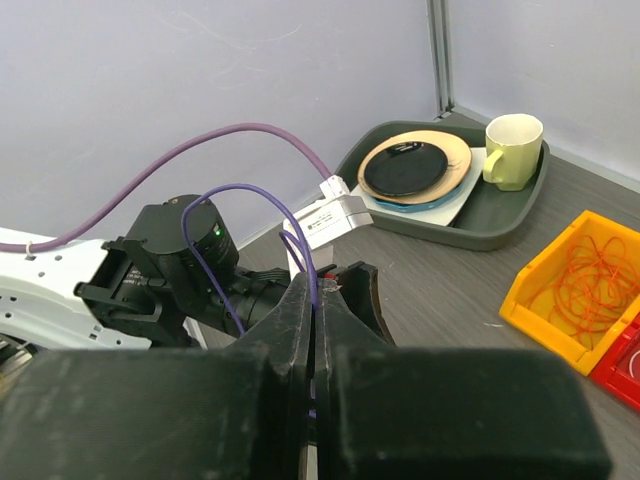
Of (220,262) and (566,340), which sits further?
(566,340)

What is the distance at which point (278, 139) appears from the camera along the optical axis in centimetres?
78.5

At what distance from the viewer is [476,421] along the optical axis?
0.099ft

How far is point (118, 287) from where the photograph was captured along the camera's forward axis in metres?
0.32

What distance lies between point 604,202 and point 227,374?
74.3cm

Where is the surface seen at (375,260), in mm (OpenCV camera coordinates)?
(93, 36, 677)

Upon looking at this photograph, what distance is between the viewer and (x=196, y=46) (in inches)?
24.45

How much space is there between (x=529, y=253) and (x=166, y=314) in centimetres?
52.8

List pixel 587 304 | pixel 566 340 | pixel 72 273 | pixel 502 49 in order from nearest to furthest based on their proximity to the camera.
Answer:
pixel 72 273 < pixel 566 340 < pixel 587 304 < pixel 502 49

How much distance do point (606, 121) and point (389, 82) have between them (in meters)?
0.41

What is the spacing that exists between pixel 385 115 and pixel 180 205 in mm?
699

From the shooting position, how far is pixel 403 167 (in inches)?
28.11

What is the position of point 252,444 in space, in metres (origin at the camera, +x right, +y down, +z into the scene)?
(-0.006, 0.019, 0.036)

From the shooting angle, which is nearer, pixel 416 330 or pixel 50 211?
pixel 416 330

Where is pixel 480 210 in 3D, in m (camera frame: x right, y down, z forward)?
(0.275, -0.050, 0.675)

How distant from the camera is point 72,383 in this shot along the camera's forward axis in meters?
0.03

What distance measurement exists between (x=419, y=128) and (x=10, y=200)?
0.73 meters

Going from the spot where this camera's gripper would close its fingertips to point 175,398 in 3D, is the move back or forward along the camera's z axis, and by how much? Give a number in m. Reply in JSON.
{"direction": "back", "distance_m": 0.118}

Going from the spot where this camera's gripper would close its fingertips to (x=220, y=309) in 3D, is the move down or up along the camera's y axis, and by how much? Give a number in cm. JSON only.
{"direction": "down", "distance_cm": 3.6}

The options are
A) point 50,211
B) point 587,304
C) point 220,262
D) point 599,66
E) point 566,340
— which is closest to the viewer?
point 220,262

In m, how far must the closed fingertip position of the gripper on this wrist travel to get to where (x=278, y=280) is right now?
0.16

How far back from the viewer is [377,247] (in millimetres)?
696

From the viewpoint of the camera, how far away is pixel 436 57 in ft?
2.79

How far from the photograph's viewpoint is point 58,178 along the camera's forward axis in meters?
0.63

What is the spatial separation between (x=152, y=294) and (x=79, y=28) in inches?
17.92

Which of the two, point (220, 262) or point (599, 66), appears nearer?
point (220, 262)

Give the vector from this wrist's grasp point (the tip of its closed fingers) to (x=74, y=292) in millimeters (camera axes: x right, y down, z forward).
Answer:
(-198, 25, 166)
